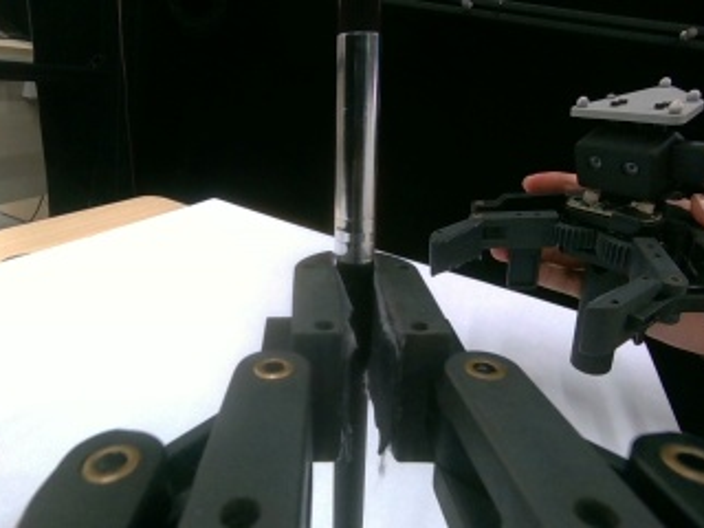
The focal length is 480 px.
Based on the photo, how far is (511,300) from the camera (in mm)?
494

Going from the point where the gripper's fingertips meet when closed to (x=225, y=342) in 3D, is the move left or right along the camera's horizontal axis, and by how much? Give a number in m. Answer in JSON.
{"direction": "left", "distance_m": 0.086}

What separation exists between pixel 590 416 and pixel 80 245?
0.428m

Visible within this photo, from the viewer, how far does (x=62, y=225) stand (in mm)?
485

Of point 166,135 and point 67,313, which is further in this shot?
point 166,135

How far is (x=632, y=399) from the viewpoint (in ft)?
1.222

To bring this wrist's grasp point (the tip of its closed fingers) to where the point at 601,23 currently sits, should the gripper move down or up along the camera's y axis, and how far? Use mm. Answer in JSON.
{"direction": "up", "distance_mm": 436}

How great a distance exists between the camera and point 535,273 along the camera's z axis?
0.305 metres

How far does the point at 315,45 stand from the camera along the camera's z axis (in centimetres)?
114.1

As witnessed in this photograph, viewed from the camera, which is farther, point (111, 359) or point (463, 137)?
point (463, 137)

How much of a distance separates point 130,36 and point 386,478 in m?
1.350

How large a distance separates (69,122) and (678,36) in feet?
4.357

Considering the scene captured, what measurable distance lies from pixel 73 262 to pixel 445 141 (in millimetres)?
867

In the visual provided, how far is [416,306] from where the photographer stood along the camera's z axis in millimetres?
76

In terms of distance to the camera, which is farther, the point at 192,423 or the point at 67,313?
the point at 67,313

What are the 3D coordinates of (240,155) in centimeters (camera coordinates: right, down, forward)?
(-31.4, -30.6, 132.0)

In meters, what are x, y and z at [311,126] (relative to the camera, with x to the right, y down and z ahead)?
(-0.104, -0.347, 1.200)

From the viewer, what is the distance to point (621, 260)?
259 millimetres

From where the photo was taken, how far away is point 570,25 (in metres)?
0.905

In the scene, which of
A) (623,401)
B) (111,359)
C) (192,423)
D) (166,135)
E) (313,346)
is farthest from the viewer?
(166,135)

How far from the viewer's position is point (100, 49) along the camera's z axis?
1.193 m

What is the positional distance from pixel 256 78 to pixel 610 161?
1.129m

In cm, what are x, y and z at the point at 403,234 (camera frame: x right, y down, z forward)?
(12.3, -7.2, 118.1)

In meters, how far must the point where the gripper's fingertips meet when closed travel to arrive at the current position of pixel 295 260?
0.365

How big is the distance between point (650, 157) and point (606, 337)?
0.107 m

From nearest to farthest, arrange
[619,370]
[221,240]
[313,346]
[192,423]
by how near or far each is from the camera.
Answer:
[313,346] → [192,423] → [619,370] → [221,240]

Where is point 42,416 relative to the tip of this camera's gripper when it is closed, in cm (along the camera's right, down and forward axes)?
(-15.5, 7.0, 11.3)
